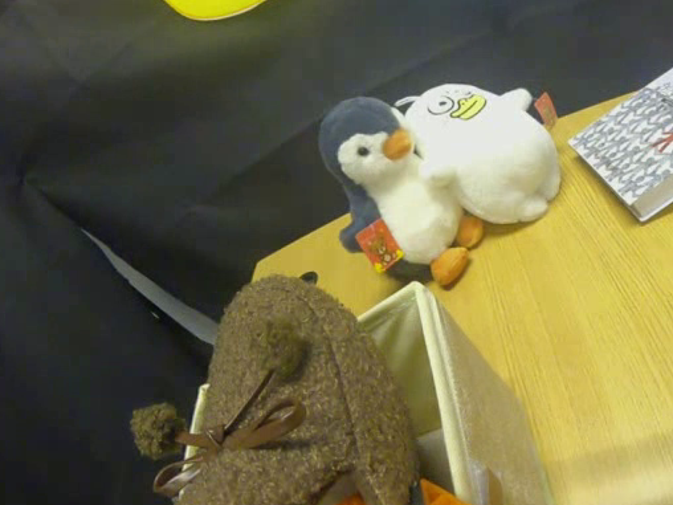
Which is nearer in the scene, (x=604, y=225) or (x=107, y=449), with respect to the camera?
(x=604, y=225)

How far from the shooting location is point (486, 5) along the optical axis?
0.585 m

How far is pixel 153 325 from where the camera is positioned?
36.33 inches

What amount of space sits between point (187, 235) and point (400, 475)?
2.868 feet

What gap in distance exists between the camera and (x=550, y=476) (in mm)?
255

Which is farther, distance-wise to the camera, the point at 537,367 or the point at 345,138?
the point at 345,138

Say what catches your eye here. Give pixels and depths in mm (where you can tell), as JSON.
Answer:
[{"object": "open white storage box", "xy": [466, 395], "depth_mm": 182}, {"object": "brown fuzzy shoe", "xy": [301, 408]}, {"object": "penguin", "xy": [387, 183], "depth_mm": 440}, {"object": "white duck", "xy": [486, 150], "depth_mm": 415}]

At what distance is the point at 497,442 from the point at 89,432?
30.86 inches

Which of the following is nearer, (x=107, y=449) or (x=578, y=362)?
(x=578, y=362)

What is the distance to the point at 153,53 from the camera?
26.21 inches

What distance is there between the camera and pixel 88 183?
32.28 inches

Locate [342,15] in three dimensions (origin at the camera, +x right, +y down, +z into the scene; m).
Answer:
(-0.008, -0.459, 0.628)

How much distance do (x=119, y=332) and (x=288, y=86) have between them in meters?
0.646

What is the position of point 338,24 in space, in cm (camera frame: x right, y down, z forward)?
(-1.3, -44.3, 63.9)

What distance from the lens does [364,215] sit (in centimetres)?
45.8

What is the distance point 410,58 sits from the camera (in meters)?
0.668

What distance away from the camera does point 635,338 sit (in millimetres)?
286

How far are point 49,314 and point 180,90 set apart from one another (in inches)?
21.11
